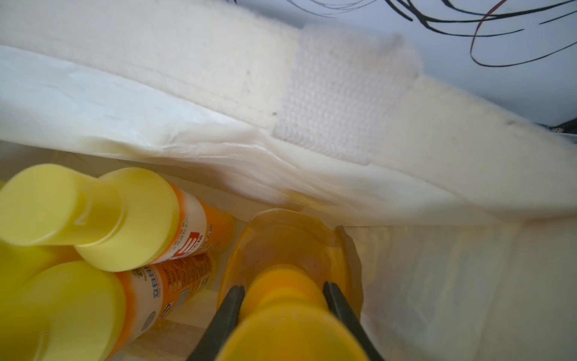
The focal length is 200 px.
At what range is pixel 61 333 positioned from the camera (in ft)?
0.285

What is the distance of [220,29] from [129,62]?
3.3 centimetres

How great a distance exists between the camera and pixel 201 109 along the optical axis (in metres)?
0.072

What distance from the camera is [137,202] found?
10.0 centimetres

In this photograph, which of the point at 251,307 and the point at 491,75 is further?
the point at 491,75

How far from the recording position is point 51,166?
0.076m

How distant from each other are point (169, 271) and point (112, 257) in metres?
0.070

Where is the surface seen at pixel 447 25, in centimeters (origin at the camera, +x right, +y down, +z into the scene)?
(22.6, -19.6, 27.5)

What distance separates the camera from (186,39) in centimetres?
6.6

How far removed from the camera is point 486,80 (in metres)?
0.327

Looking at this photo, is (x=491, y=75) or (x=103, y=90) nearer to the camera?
(x=103, y=90)

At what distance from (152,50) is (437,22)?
1.200 feet

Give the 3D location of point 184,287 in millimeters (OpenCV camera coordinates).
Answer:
(-89, 91, 183)

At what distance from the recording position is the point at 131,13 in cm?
6.7

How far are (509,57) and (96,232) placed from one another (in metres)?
0.490

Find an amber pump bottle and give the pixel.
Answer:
(281,237)

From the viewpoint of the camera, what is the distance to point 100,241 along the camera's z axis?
0.303ft

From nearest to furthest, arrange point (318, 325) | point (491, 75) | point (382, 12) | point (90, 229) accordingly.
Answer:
1. point (318, 325)
2. point (90, 229)
3. point (382, 12)
4. point (491, 75)
